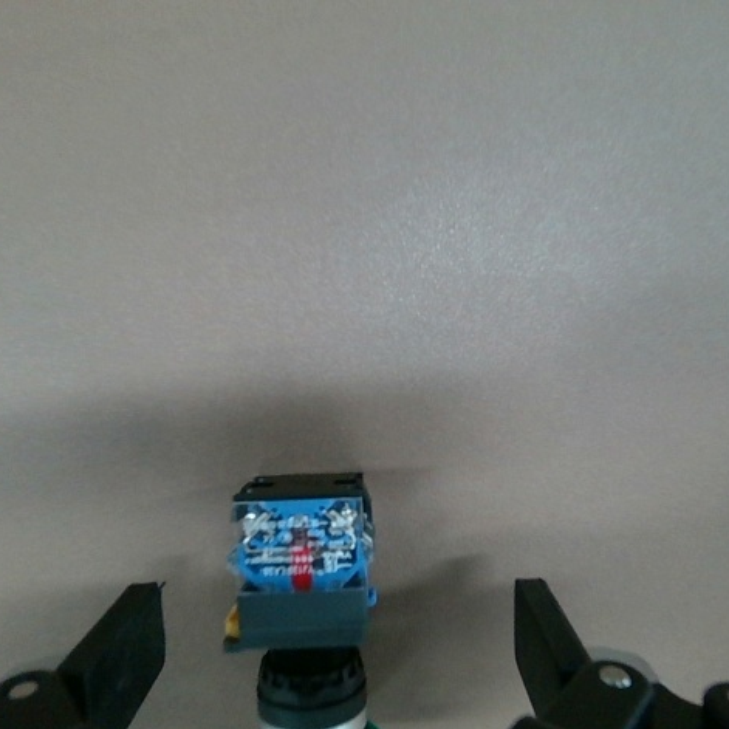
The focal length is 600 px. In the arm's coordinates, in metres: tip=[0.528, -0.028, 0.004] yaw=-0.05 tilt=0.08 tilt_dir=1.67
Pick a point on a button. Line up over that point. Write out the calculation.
Button: pixel (301, 581)
Spot straight below the gripper: (338, 591)
Offset right in the image: about -0.007 m
Offset up in the image: about 0.012 m
Image right, in the arm's axes = (cos(yaw), sin(yaw)) = (cos(-0.05), sin(-0.05)) = (0.999, -0.050)
Image up, in the arm's axes = (-sin(yaw), cos(yaw)) = (0.050, 0.999)
Move = offset right * image right + offset up * image up = -0.007 * (0.999, -0.050) + 0.012 * (0.050, 0.999) = (-0.006, 0.012) m
Target = tip + move = (0.528, -0.028) + (-0.006, 0.012) = (0.522, -0.016) m
Distance to move = sqrt((-0.006)^2 + 0.012^2) = 0.013 m
Already lined up (within 0.02 m)? 0.013 < 0.02, so yes
